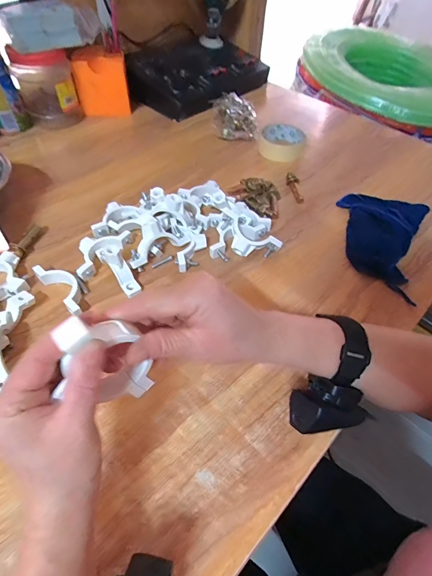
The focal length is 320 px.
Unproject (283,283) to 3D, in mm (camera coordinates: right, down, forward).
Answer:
(87, -6, 414)

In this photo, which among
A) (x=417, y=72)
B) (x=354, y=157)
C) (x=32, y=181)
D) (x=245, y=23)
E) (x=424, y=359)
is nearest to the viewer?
(x=424, y=359)

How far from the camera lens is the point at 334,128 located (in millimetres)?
673

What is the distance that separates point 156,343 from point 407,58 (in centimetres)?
130.3

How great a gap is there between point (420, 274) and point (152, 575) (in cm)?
43.0

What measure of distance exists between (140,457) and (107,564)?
7.2 cm

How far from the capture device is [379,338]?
29.1cm

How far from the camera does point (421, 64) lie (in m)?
1.00

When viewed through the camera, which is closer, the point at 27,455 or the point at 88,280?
the point at 27,455

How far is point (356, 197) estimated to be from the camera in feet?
1.66

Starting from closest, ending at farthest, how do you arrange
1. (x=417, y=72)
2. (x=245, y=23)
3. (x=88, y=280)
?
1. (x=88, y=280)
2. (x=245, y=23)
3. (x=417, y=72)

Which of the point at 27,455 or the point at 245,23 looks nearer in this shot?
the point at 27,455

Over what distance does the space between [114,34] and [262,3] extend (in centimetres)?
36.0

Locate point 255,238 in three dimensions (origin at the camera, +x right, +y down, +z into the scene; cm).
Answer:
(5.5, -6.9, 45.0)

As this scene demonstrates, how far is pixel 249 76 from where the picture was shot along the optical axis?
763 mm

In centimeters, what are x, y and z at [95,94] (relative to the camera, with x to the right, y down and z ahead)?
(-24.4, -39.1, 65.0)

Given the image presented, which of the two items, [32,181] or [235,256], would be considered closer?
[235,256]

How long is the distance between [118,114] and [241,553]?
2.461ft

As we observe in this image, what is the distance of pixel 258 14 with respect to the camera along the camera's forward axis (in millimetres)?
760

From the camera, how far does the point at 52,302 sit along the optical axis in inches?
14.82

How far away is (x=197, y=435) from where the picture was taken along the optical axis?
294 millimetres

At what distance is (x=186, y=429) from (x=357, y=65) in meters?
1.45

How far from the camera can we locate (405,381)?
277 millimetres
